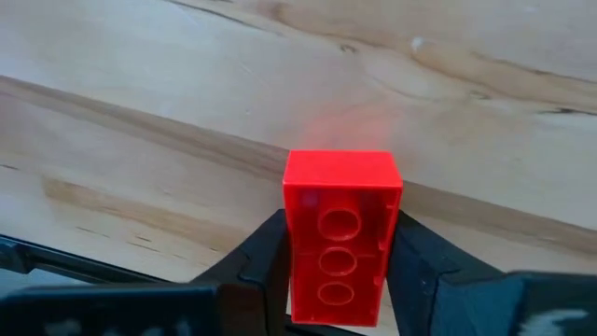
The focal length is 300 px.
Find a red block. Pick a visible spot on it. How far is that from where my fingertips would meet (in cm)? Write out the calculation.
Where the fingertips would meet: pixel (333, 220), depth ~ 10.9 cm
Red block: pixel (342, 185), depth ~ 7.9 cm
Forward = object depth - fingertip depth = 7.9 - 10.9 = -3.0 cm
Right of the fingertips ~ 0.0 cm
Down from the fingertips ~ -1.4 cm
Straight-line distance = sqrt(forward**2 + right**2 + down**2) = sqrt((-3.0)**2 + 0.0**2 + (-1.4)**2) = 3.3 cm
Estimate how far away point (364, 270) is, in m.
0.093
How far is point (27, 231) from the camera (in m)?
0.152
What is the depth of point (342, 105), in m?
0.092
